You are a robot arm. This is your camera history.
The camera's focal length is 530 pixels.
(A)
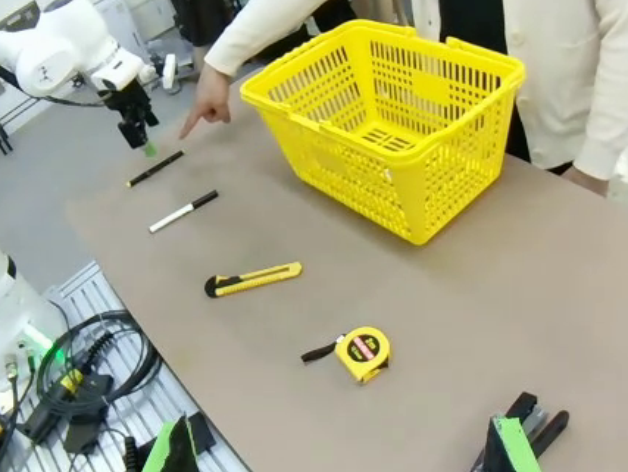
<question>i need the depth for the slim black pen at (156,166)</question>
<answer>1052 mm</answer>
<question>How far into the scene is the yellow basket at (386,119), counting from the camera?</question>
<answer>926 mm</answer>
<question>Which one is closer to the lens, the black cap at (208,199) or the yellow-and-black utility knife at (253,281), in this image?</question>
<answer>the yellow-and-black utility knife</answer>
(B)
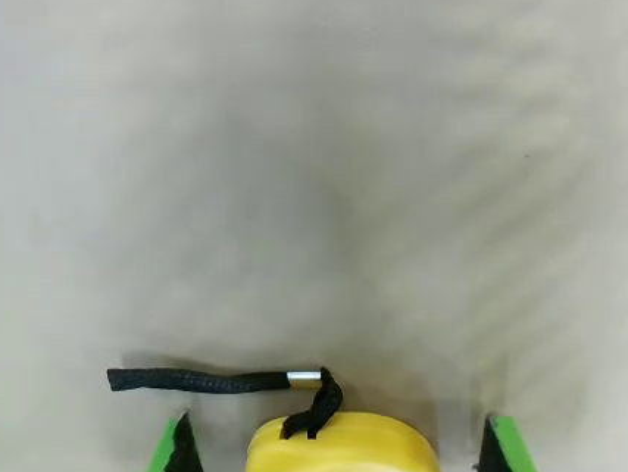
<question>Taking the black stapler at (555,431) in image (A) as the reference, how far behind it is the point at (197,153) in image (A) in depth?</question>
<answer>580 mm</answer>
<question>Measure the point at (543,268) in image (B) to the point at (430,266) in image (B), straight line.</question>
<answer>30 mm</answer>
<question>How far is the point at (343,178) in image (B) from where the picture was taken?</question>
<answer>126 mm</answer>
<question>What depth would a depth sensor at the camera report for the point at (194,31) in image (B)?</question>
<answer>118 mm</answer>
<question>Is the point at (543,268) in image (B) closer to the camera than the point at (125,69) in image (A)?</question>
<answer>yep</answer>
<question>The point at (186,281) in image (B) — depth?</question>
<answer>136 mm</answer>
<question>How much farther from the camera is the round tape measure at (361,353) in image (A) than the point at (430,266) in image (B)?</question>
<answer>479 mm</answer>
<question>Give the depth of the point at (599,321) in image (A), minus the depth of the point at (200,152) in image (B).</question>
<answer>436 mm</answer>
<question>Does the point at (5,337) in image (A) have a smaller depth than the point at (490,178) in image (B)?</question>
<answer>nope</answer>
